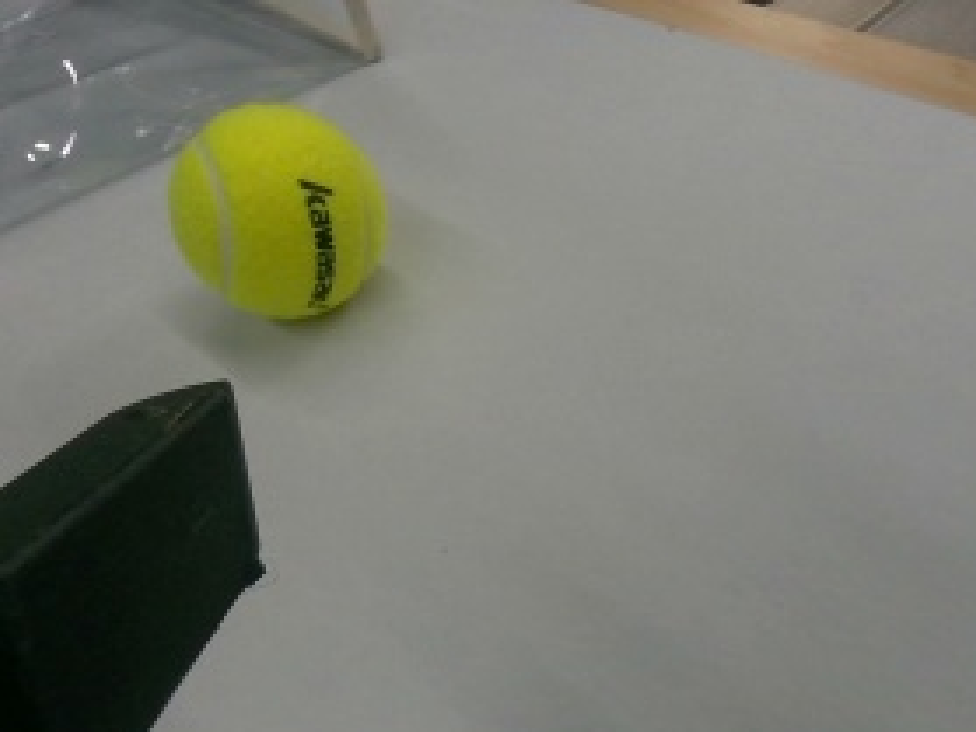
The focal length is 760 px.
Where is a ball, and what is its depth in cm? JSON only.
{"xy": [285, 211], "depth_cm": 22.4}
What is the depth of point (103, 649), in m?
0.064
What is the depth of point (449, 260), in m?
0.288
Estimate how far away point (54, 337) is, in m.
0.266
